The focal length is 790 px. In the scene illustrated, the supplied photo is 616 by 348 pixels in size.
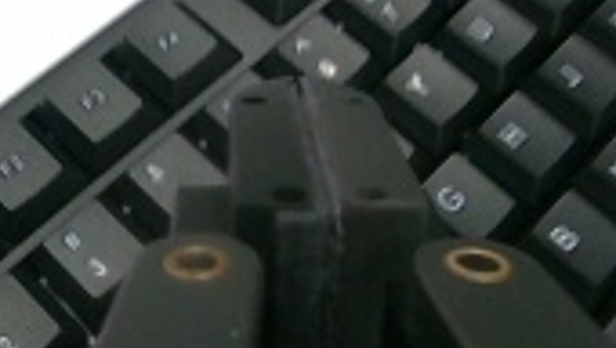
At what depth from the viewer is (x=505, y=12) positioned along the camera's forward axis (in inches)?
6.28

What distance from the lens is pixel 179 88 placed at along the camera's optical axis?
0.145 meters

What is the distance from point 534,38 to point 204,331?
11.2 cm

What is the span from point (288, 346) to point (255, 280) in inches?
0.54

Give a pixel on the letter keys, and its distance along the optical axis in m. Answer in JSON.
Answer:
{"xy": [433, 85], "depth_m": 0.150}

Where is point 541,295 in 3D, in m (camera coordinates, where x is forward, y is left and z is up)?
(0.076, -0.022, -0.012)

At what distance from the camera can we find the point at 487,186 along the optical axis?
14.2 centimetres

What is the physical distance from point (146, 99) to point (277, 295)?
72 millimetres

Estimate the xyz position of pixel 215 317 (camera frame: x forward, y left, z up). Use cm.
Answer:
(7.0, 0.8, -1.3)

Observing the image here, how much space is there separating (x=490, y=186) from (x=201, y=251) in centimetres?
7.6

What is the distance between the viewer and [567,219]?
14.1 centimetres

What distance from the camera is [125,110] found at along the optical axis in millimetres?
140

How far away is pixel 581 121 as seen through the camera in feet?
0.502

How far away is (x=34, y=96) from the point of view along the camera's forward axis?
0.143 metres

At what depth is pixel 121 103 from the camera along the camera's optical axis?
0.141 m

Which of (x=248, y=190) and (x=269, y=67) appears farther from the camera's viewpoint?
(x=269, y=67)
